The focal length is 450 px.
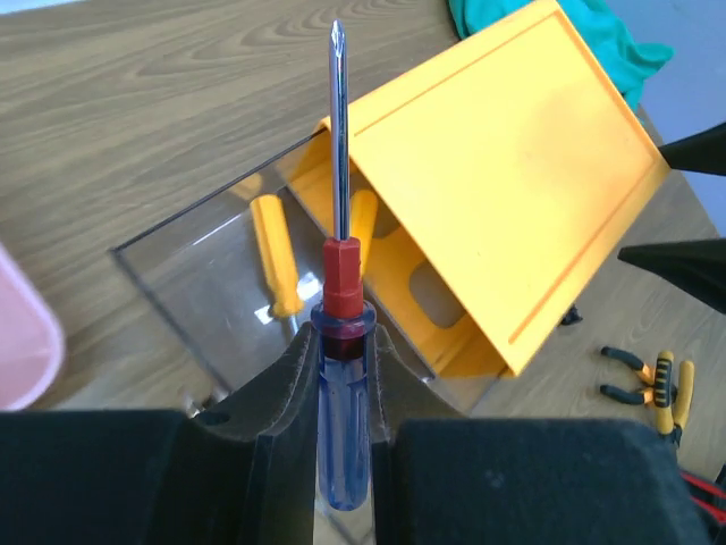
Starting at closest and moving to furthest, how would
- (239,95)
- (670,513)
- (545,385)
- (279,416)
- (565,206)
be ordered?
(670,513) → (279,416) → (565,206) → (239,95) → (545,385)

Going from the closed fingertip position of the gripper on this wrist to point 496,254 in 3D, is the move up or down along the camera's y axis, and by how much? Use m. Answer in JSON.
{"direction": "up", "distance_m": 0.031}

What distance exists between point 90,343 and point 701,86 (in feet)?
2.467

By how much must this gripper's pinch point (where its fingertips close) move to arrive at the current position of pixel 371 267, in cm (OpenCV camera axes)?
(1.0, -2.5, 13.3)

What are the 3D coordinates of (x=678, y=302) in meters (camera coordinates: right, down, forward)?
(0.390, 0.031, 0.548)

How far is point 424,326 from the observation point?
28.9 centimetres

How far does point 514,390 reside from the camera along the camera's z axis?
0.408 m

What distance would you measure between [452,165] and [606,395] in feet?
1.084

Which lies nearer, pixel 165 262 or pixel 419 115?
pixel 419 115

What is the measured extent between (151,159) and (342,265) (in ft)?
0.843

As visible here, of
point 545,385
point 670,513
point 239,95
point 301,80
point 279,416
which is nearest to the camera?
point 670,513

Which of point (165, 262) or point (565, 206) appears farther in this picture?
point (165, 262)

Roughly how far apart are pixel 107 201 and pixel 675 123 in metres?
0.717

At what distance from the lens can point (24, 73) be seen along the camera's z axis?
0.296 metres

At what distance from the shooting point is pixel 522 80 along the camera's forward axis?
0.943 ft

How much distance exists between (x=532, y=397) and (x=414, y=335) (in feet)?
0.645

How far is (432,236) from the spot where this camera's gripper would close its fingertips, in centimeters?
9.6

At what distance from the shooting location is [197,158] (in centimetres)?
33.3

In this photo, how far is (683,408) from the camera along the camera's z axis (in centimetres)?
47.6

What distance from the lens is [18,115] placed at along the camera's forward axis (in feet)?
0.947

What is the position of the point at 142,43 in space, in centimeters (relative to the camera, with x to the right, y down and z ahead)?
(-17.0, -17.8, 33.4)

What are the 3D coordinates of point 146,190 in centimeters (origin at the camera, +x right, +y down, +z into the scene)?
(-15.5, -6.2, 31.2)

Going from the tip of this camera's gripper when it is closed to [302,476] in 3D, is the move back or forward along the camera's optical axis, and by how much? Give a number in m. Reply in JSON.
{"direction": "back", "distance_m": 0.064}

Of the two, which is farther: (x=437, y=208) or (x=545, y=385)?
(x=545, y=385)

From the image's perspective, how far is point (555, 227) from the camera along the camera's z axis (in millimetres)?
269

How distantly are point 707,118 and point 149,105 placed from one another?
2.253 feet

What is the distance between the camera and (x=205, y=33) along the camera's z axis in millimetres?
359
